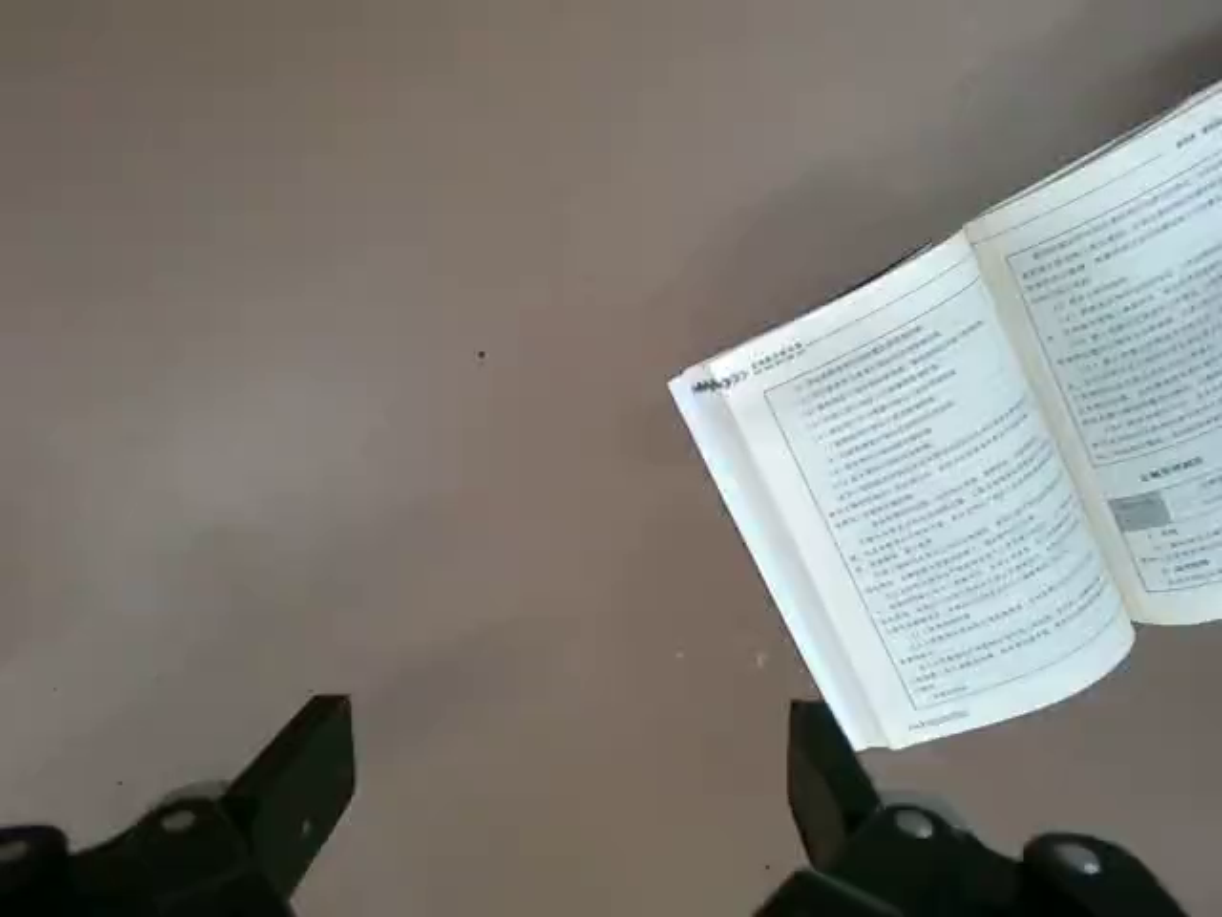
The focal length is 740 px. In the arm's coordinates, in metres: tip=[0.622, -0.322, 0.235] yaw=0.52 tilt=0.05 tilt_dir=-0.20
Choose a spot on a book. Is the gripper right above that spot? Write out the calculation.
Book: pixel (965, 459)
Spot straight below the gripper: (587, 492)
Offset right in the image: about 0.181 m
Offset up in the image: about 0.022 m
Image right, in the arm's axes = (cos(yaw), sin(yaw)) = (cos(0.52), sin(0.52)) = (0.868, 0.497)
Image up, in the arm's axes = (-sin(yaw), cos(yaw)) = (-0.497, 0.868)
Move = offset right * image right + offset up * image up = 0.181 * (0.868, 0.497) + 0.022 * (-0.497, 0.868) = (0.146, 0.109) m
Target = tip + move = (0.622, -0.322) + (0.146, 0.109) = (0.768, -0.213) m
Distance to move = sqrt(0.146^2 + 0.109^2) = 0.182 m
Lined up (within 0.02 m)? 0.182 >= 0.02, so no
